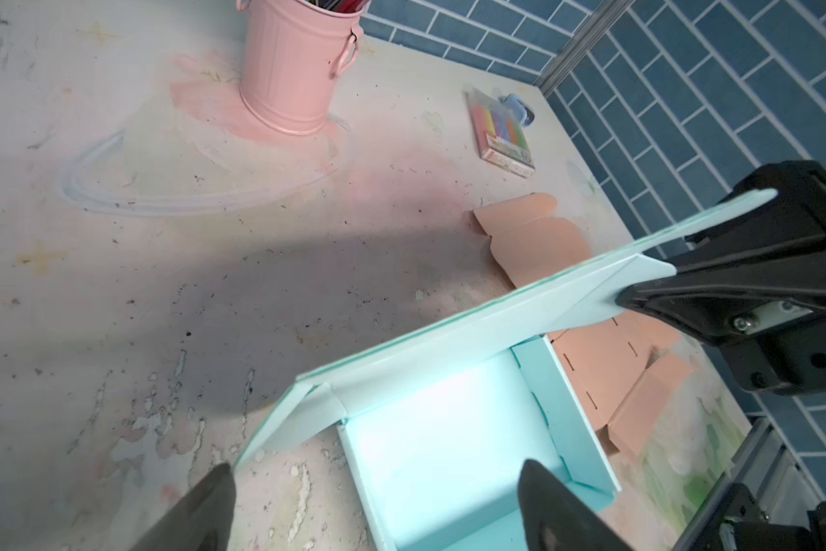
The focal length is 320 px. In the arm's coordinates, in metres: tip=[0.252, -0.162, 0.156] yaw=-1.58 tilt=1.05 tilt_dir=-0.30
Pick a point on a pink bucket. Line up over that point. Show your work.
Pink bucket: at (301, 45)
Where the gripper would land: (268, 484)
Error right in the image ~ -0.035 m, after correcting for the viewing angle (in raw pixels, the point is right of the landing spot)
Error up in the image ~ 0.302 m
Image right, in the arm's axes = (cos(yaw), sin(yaw)) = (cos(-1.58), sin(-1.58)) = (-0.009, -1.000)
Image up, in the arm's axes = (-sin(yaw), cos(yaw)) = (1.000, -0.009)
Move = error right * image right + error up * image up = -0.035 * (-0.009, -1.000) + 0.302 * (1.000, -0.009) = (0.302, 0.032) m
Target = tip + move = (0.252, -0.162) + (0.302, 0.032) = (0.554, -0.130) m
Distance to move = sqrt(0.302**2 + 0.032**2) = 0.304 m
Lined up before the move (within 0.02 m)? 0.304 >= 0.02, so no
